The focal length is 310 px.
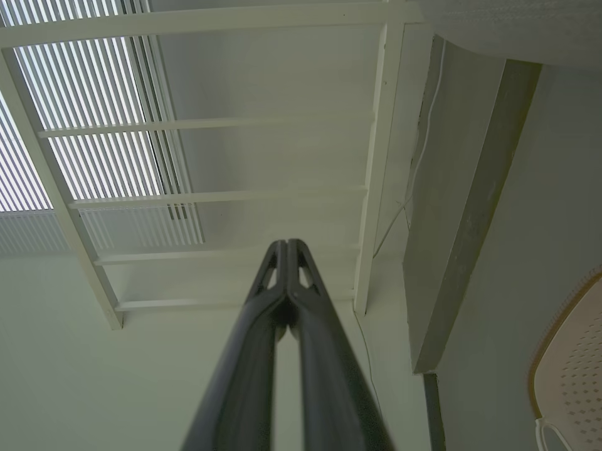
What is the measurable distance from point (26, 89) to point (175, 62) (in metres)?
0.370

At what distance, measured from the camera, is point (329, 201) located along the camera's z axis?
3.550 feet

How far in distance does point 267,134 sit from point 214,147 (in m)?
0.178

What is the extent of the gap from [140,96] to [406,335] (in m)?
1.083

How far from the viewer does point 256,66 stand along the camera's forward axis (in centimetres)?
86.2

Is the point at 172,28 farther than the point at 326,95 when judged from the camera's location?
No

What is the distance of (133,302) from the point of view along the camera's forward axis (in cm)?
99.6

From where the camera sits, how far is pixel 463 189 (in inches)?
28.54

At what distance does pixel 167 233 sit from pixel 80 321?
1.537 feet

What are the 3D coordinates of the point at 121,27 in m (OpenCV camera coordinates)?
(-0.371, -0.411, 0.594)

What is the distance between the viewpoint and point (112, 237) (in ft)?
3.081

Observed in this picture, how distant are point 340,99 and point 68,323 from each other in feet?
3.893

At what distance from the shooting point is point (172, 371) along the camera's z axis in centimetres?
98.2

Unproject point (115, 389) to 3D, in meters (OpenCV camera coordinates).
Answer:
(-0.611, 0.542, 0.956)

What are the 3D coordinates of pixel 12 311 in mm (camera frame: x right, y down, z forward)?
(-1043, 311, 1005)

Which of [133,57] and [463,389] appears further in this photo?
[463,389]

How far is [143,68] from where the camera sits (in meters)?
0.689

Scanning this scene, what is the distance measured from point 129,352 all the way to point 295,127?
927 mm

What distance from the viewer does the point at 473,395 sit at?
848 millimetres

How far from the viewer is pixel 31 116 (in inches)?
25.65

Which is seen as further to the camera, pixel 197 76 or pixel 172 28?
pixel 197 76
